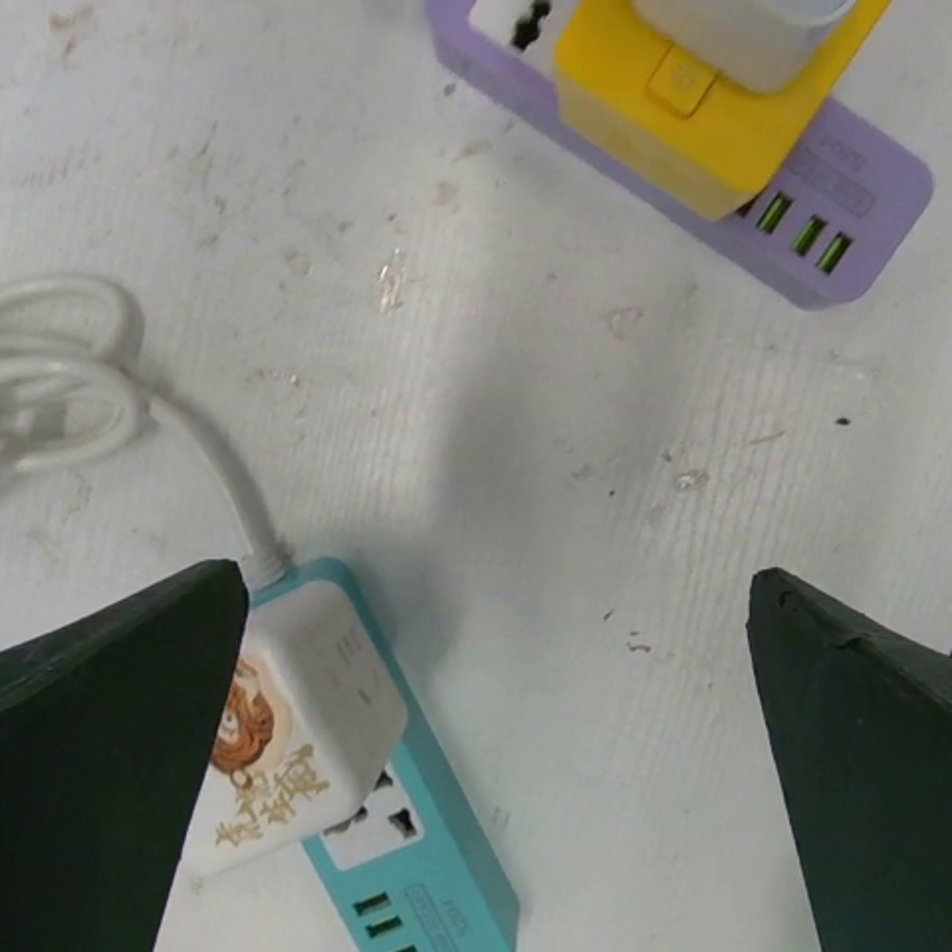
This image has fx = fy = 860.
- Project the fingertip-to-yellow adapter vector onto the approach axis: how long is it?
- 10.6 centimeters
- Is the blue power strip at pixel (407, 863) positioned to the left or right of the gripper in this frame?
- Left
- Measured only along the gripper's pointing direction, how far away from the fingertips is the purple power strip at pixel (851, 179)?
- 15.1 centimeters
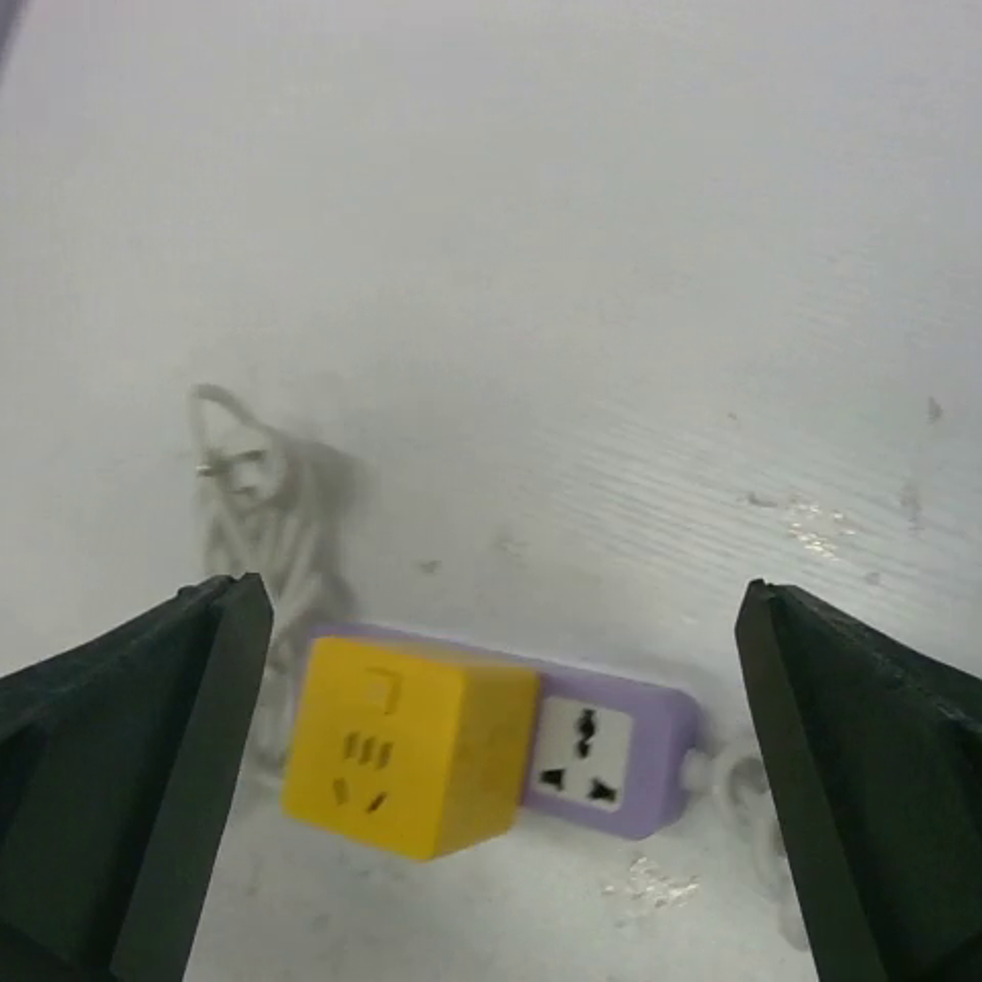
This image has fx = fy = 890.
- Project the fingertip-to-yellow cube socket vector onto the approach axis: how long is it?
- 4.2 centimeters
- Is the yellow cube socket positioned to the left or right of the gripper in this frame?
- Left
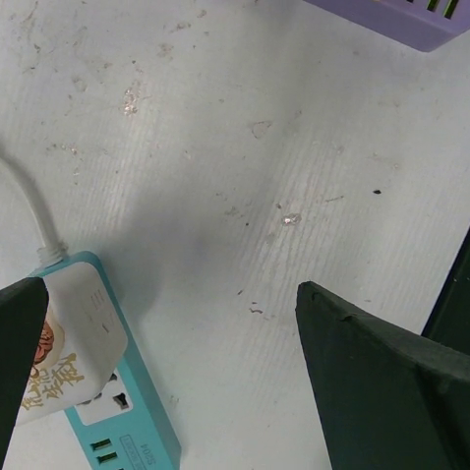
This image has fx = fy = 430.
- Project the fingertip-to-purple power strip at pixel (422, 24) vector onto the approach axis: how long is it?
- 14.4 centimeters
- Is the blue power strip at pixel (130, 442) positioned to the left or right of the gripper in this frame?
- Left
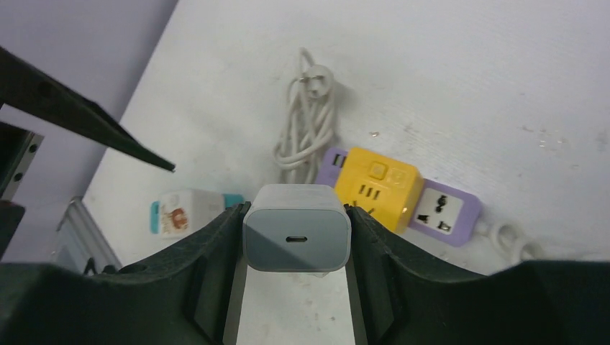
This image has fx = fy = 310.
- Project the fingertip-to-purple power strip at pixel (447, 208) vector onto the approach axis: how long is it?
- 7.1 centimeters
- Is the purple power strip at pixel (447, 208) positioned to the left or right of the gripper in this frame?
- Right
